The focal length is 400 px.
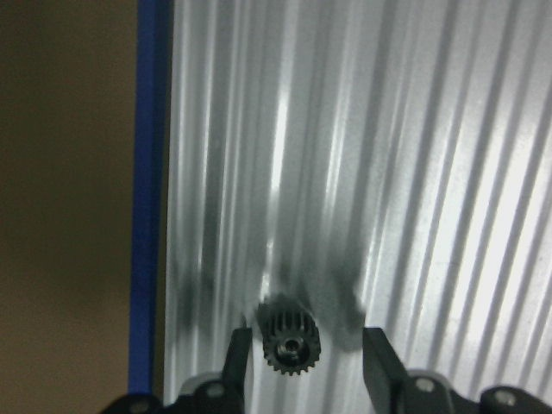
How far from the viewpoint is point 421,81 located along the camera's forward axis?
141 millimetres

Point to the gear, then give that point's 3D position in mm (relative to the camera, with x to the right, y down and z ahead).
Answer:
[289, 344], at (5, 54, 157)

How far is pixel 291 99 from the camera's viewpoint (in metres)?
0.141

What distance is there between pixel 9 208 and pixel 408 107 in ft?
0.498

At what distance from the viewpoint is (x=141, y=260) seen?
0.514ft

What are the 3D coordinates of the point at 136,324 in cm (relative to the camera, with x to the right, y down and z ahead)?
(-5.8, 4.8, 16.4)

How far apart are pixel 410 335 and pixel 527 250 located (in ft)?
0.190

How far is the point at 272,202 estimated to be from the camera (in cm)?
15.1

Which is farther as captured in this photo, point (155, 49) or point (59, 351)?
point (59, 351)

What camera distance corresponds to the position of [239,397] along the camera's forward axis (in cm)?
11.5

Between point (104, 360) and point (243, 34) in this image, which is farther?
point (104, 360)

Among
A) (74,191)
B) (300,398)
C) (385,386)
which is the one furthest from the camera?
(300,398)

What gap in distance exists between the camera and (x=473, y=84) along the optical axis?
0.142 m

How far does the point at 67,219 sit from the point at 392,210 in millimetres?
124

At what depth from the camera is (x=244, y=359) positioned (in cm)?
13.2

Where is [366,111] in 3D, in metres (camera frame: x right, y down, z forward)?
(0.032, -0.034, 0.143)

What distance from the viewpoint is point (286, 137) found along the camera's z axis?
14.5 centimetres

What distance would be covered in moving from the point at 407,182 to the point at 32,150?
13.8cm
